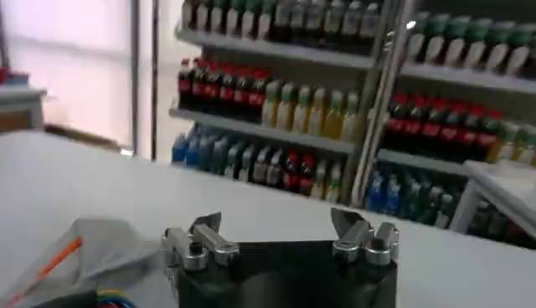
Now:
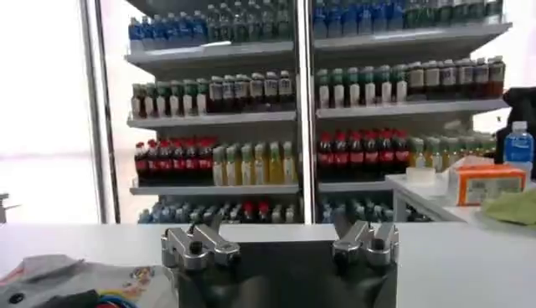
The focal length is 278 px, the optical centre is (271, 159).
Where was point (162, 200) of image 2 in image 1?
[199, 126]
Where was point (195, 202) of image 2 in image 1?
[235, 135]
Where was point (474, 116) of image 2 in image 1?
out of view
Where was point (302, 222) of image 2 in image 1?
[352, 187]
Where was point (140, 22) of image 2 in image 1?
out of view
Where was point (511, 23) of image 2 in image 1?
out of view
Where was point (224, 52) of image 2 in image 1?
out of view
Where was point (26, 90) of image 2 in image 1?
out of view
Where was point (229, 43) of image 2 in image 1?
out of view
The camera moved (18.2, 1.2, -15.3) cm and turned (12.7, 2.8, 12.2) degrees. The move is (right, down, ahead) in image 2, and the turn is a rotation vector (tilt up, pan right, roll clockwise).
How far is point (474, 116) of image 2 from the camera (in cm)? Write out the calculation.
Match in image 1: out of view, so can't triangulate
Estimated depth ~ 154.8 cm
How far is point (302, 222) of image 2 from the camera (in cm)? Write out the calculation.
Match in image 1: (352, 187)
Lens distortion: small
Without the rotation = (352, 187) rotated by (-12.7, -2.8, -12.2) degrees = (351, 233)
Shift in x = 351 - 302 = 49 px
Pixels from centre = 351 - 271 = 80 px
Depth = (focal length * move right - pixels from centre * move ahead) / shift = (278 * 18.2 - 80 * (-15.3)) / 49 = (5059.6 - (-1224)) / 49 = 6283.6 / 49 = 128.2 cm
